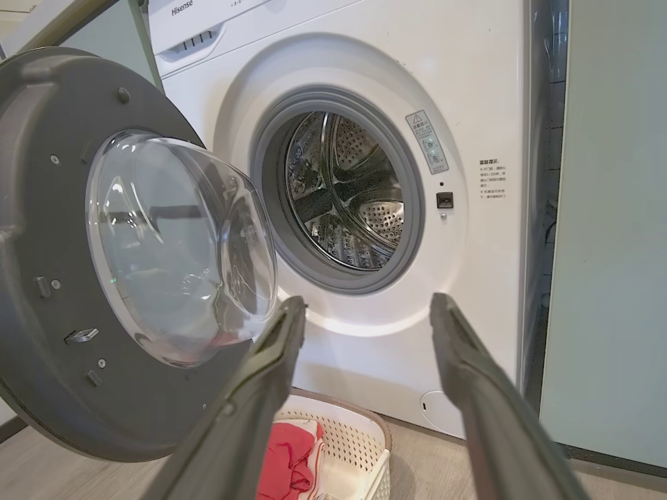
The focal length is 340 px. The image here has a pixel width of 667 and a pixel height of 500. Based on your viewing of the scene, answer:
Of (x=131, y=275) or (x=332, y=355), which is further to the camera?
(x=332, y=355)

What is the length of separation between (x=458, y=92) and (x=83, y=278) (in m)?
0.406

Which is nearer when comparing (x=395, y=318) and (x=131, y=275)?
(x=131, y=275)

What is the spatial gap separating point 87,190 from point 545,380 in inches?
23.54

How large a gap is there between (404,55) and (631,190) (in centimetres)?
28.6

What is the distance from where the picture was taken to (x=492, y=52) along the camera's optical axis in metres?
0.334

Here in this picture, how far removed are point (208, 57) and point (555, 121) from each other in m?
0.506

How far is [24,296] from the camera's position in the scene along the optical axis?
24.1 cm

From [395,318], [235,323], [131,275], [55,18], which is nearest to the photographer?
[131,275]

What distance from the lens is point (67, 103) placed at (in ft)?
1.029

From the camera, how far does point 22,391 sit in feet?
0.797

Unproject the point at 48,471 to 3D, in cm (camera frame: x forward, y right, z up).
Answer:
(77.2, -63.0, -49.1)

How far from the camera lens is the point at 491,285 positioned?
0.443m

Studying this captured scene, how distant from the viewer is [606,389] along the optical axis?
42.3 cm

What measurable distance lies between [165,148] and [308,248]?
33.0 cm

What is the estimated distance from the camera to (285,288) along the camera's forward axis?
700mm

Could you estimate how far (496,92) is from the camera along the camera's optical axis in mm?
346

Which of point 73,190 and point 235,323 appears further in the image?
point 235,323

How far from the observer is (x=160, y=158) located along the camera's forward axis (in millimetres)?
385

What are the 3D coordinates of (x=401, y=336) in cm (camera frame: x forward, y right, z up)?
(57.4, 11.6, -14.8)

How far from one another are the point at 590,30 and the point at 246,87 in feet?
1.487

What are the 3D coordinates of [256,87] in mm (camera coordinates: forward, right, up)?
(532, -117, 249)

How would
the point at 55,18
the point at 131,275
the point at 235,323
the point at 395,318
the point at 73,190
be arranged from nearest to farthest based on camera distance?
the point at 73,190, the point at 131,275, the point at 235,323, the point at 395,318, the point at 55,18
